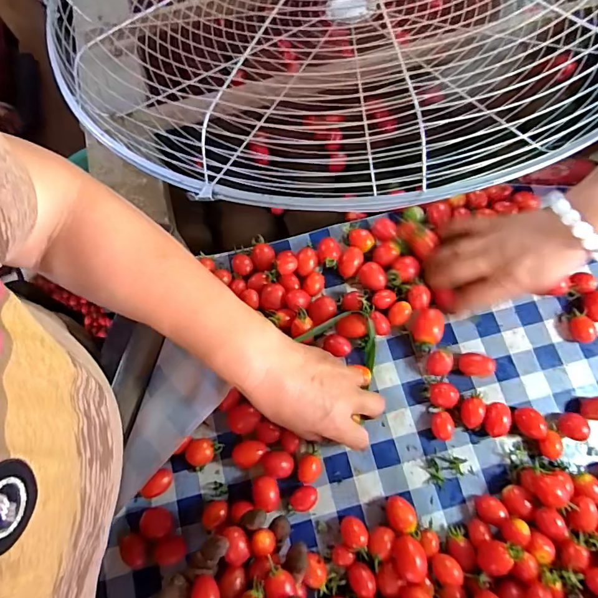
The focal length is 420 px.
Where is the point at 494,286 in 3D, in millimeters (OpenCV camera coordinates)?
(194, -13, 415)

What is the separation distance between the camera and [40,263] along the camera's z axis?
298 mm

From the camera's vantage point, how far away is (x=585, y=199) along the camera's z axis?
1.245 ft

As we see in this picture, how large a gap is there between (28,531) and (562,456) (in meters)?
0.443

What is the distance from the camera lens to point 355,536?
14.80 inches

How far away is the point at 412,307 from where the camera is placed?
0.453 meters

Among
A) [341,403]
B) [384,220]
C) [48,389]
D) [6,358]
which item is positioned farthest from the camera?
[384,220]

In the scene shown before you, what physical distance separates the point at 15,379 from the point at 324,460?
300mm

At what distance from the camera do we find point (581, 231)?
1.220 feet

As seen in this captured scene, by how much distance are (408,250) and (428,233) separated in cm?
2.8

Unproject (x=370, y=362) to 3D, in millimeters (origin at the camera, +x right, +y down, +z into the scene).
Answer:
(75, 66, 438)

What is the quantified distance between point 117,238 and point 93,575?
0.678ft

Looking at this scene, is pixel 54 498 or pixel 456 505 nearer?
pixel 54 498

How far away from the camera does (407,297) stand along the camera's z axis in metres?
0.455

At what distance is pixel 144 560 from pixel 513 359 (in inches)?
16.21

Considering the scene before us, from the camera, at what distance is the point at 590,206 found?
1.234 feet

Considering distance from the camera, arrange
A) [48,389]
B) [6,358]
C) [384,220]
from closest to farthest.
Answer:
[6,358] < [48,389] < [384,220]

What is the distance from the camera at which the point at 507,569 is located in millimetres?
347

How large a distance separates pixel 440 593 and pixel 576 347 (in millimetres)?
279

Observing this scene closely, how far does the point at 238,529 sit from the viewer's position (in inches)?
13.14

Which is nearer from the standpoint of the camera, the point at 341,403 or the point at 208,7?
the point at 341,403

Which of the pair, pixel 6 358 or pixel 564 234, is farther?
pixel 564 234

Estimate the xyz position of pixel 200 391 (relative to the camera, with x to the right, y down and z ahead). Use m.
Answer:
(-0.091, 0.086, 0.388)
